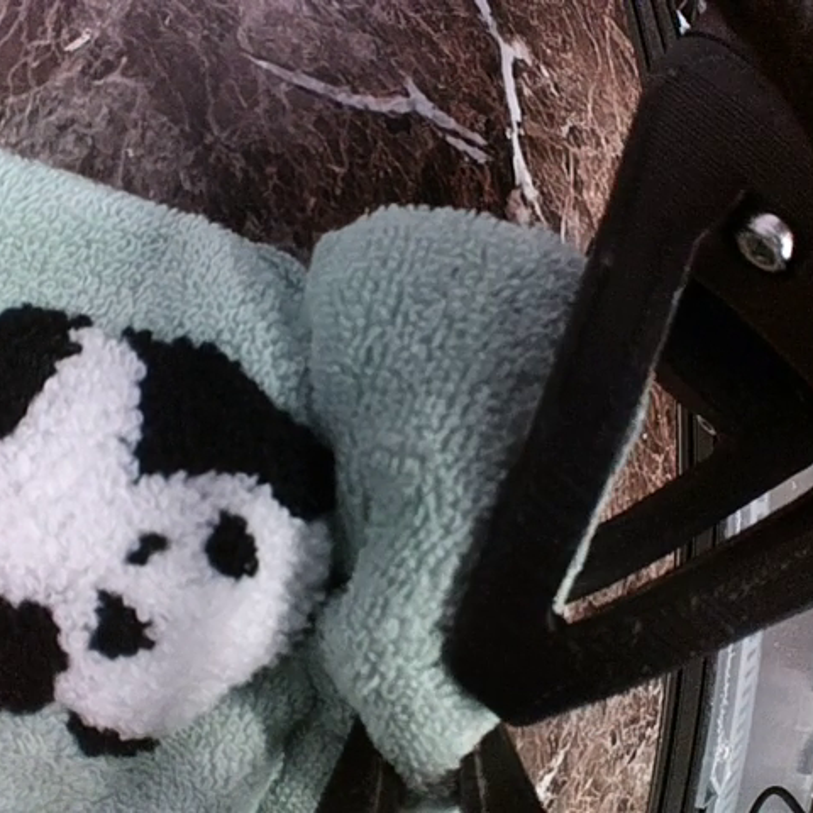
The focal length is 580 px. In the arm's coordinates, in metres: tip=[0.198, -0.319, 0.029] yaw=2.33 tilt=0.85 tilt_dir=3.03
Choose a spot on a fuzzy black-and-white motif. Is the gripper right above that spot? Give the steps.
Fuzzy black-and-white motif: at (114, 503)
Going straight down, the gripper lands at: (360, 684)
Error right in the image ~ -0.050 m
Error up in the image ~ 0.040 m
Image right, in the arm's axes = (cos(yaw), sin(yaw)) = (cos(2.33), sin(2.33)) = (-0.688, 0.725)
Image up, in the arm's axes = (-sin(yaw), cos(yaw)) = (-0.725, -0.688)
Move = error right * image right + error up * image up = -0.050 * (-0.688, 0.725) + 0.040 * (-0.725, -0.688) = (0.005, -0.064) m
Target = tip + move = (0.198, -0.319) + (0.005, -0.064) = (0.203, -0.383) m
Distance to move = sqrt(0.005**2 + (-0.064)**2) = 0.064 m
Lined up (within 0.02 m)? 0.064 >= 0.02, so no
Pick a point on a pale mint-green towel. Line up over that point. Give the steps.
Pale mint-green towel: at (403, 351)
Going straight down, the gripper lands at: (360, 684)
Error right in the image ~ -0.020 m (as if seen from straight overhead; perspective puts the point's pixel right of the landing spot)
Error up in the image ~ 0.059 m
Image right, in the arm's axes = (cos(yaw), sin(yaw)) = (cos(2.33), sin(2.33)) = (-0.688, 0.725)
Image up, in the arm's axes = (-sin(yaw), cos(yaw)) = (-0.725, -0.688)
Move = error right * image right + error up * image up = -0.020 * (-0.688, 0.725) + 0.059 * (-0.725, -0.688) = (-0.029, -0.055) m
Target = tip + move = (0.198, -0.319) + (-0.029, -0.055) = (0.169, -0.374) m
Distance to move = sqrt((-0.029)**2 + (-0.055)**2) = 0.062 m
Lined up to begin with (within 0.02 m)? 0.062 >= 0.02, so no
